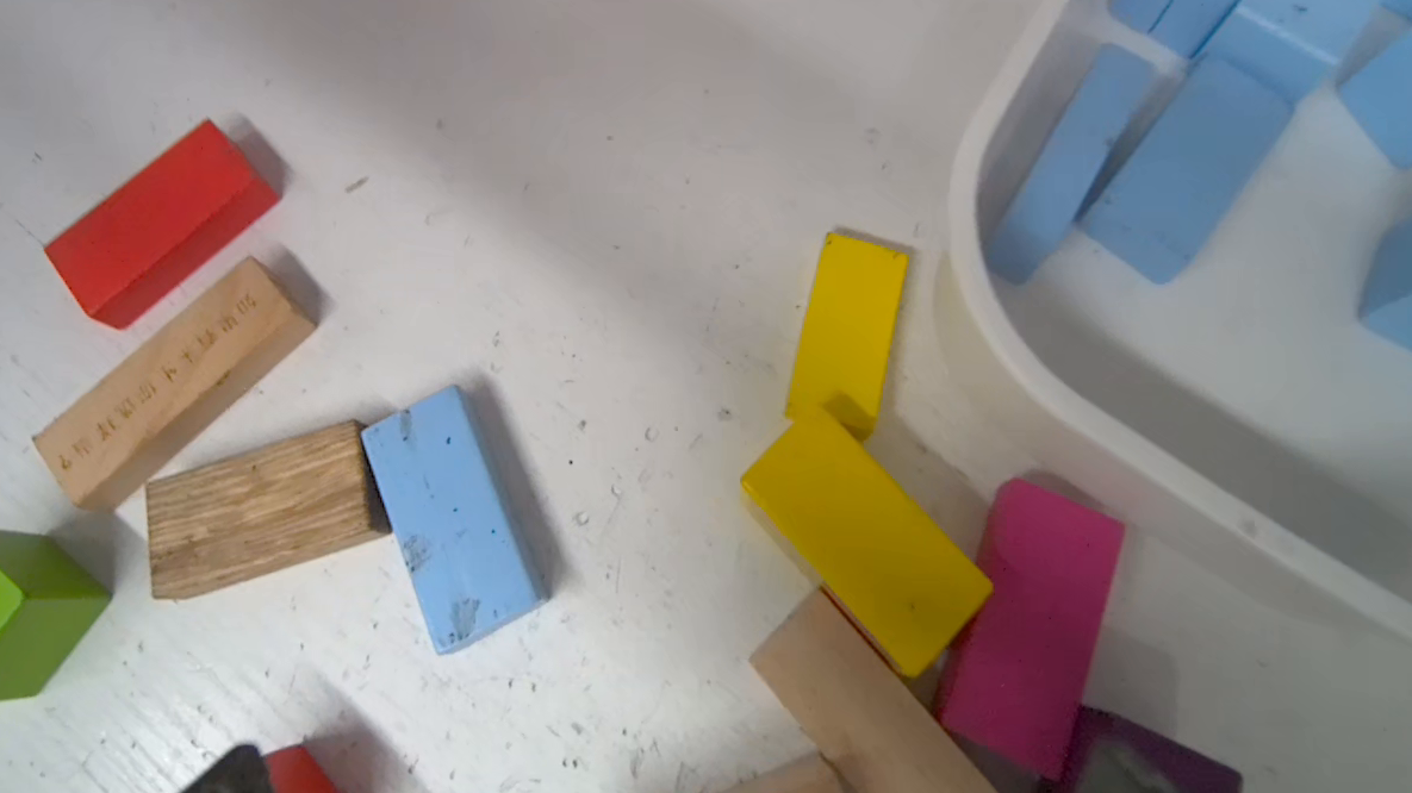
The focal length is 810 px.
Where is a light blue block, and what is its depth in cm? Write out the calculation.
Pixel: (1171, 194)
Endpoints: (1123, 259), (1254, 79)
Span in the image = sqrt((1254 - 1123)^2 + (259 - 79)^2) = 223 px
Actual span ≈ 6.4 cm
Depth = focal length * actual span / span in the image = 810 * 6.4 / 223 = 23.2 cm
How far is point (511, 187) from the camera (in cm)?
25.6
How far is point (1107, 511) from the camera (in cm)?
21.2
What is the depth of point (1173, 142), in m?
0.229
